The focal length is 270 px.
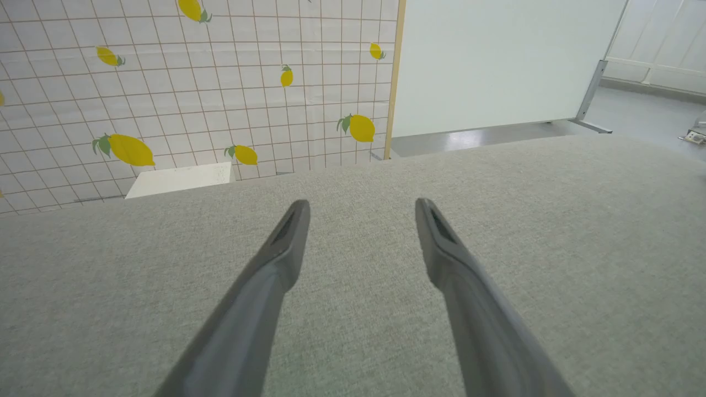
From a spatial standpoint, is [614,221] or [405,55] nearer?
[614,221]

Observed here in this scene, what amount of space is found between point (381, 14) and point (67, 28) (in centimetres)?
66.7

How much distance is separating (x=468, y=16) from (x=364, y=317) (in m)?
1.111

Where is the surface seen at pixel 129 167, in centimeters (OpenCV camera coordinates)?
(-56.2, -5.2, 67.4)

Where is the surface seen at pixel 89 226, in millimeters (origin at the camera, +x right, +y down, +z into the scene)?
(-195, 29, 195)

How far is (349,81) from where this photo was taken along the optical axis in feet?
2.405

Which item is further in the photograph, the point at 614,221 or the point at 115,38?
the point at 115,38

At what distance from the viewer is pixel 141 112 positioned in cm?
61.8

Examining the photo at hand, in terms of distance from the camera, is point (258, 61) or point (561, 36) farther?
point (561, 36)

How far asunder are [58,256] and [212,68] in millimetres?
567

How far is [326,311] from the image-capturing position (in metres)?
0.137

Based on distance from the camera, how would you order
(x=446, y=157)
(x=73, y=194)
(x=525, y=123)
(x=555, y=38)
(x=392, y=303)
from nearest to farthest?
(x=392, y=303) < (x=446, y=157) < (x=73, y=194) < (x=555, y=38) < (x=525, y=123)

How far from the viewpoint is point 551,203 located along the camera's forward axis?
9.18 inches

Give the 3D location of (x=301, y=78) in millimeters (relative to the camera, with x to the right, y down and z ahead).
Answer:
(-128, -282, 691)

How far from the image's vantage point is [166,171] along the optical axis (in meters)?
0.704

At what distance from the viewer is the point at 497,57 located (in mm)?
1052

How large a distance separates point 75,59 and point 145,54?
0.133 m

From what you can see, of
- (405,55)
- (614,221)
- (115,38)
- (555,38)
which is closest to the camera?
(614,221)

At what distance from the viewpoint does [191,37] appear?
1.884ft

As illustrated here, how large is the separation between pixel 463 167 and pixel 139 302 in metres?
0.295

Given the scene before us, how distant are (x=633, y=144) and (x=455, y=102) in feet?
2.537

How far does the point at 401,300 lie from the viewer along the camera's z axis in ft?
0.471

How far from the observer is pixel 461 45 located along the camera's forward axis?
3.218ft
